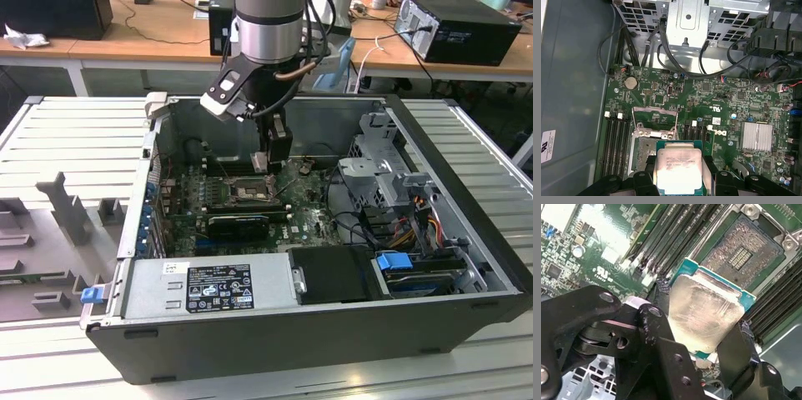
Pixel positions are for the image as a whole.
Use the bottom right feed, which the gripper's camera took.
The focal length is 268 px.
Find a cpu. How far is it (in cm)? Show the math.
Position in the image: (705, 313)
Edge pixels: (669, 292), (731, 328)
Size in pixels = sqrt((731 - 669)^2 + (328 - 292)^2) = 72 px
Actual size: about 4.0 cm
Depth = focal length * actual size / size in pixels = 268 * 4.0 / 72 = 14.9 cm
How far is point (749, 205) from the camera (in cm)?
21.1
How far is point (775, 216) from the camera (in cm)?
21.8
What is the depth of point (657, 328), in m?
0.10
